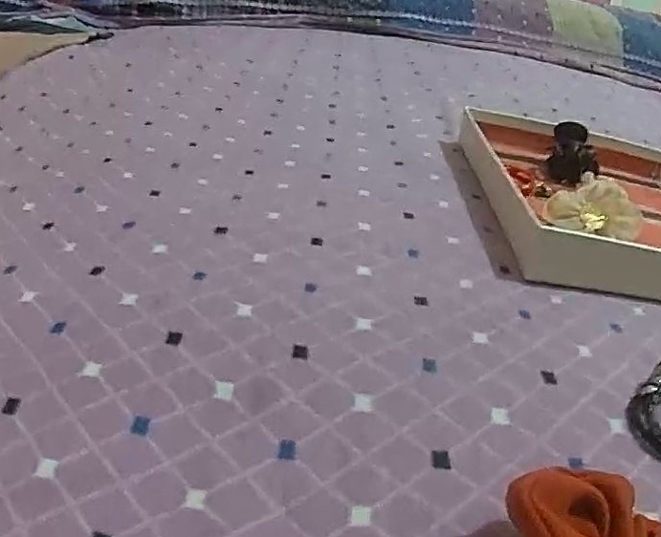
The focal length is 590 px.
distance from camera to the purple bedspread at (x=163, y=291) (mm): 270
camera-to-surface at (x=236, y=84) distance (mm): 630
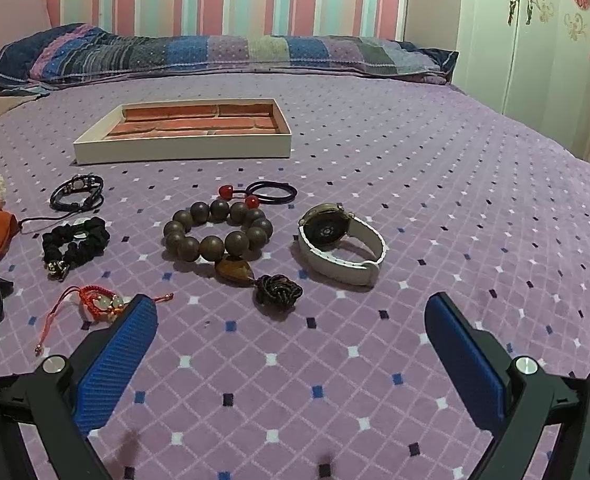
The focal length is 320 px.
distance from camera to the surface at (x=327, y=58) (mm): 1172
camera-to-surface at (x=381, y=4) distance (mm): 1543
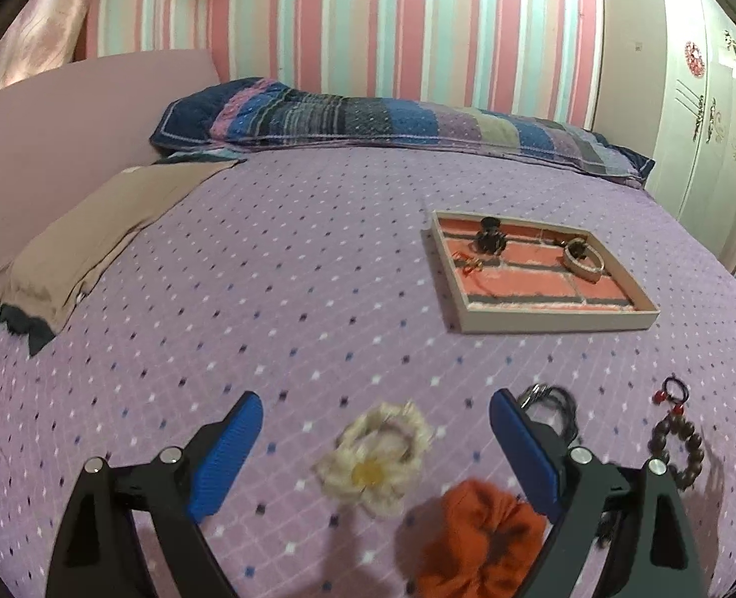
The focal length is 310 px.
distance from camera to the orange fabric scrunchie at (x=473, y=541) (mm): 121
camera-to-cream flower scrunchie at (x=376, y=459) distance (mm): 188
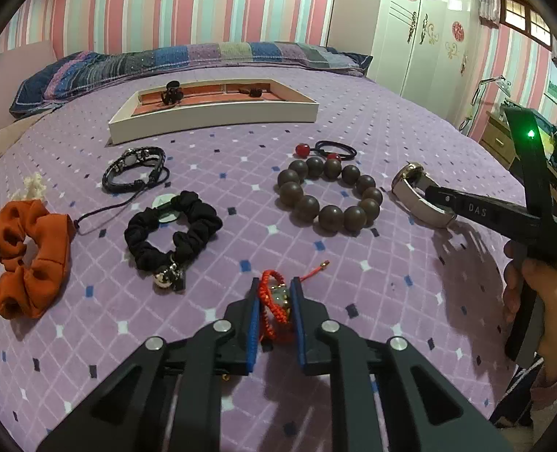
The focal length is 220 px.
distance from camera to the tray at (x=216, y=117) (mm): 287
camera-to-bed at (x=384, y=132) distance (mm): 381
